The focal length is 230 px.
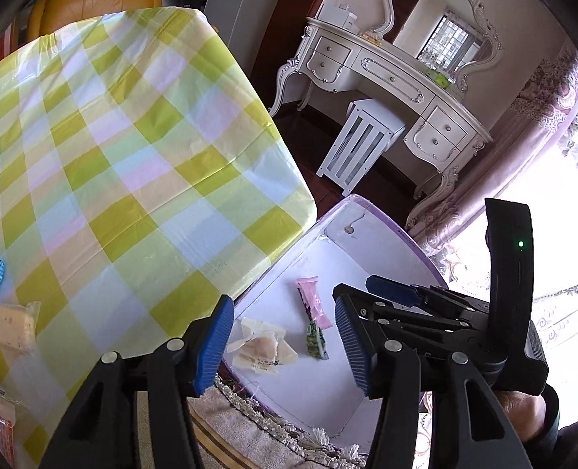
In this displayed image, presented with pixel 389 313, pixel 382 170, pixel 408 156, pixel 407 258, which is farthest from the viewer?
pixel 382 170

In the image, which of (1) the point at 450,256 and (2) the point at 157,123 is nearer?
(2) the point at 157,123

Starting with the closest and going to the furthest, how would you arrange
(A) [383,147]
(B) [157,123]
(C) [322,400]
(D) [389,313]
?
(D) [389,313] < (B) [157,123] < (C) [322,400] < (A) [383,147]

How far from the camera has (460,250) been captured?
40.05 inches

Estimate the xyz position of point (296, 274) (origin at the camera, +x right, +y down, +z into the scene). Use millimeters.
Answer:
(11, 65, 374)

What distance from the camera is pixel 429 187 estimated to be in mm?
1441

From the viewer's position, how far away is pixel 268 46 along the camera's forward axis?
1.159m

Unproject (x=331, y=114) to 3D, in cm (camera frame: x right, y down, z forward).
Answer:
(32.8, -93.1, 163.2)

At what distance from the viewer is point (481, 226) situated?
34.43 inches

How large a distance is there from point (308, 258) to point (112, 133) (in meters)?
0.363

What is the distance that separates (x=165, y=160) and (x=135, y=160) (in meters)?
0.038

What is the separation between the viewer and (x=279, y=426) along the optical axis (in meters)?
0.129

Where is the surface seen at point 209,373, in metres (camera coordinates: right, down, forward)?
(-0.028, 0.049, 0.069)

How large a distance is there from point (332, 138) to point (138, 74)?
1.609 m

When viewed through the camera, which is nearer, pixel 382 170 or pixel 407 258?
pixel 407 258

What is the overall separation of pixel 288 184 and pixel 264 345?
0.667 feet

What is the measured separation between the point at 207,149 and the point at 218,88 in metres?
0.078

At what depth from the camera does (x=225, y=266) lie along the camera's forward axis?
0.641 feet

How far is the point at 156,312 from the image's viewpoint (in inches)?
6.01

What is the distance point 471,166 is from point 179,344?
1350 mm

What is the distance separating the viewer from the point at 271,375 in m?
0.273

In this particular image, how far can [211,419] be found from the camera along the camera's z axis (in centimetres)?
11.6
